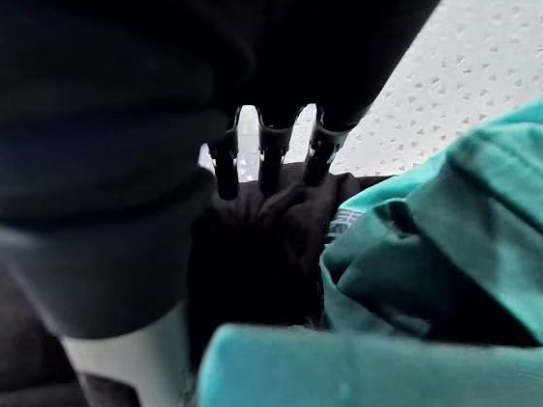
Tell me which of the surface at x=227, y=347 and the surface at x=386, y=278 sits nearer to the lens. surface at x=227, y=347
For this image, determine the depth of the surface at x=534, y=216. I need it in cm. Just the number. 9
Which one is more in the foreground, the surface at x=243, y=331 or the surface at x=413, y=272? surface at x=243, y=331
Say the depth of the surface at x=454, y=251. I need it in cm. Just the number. 10
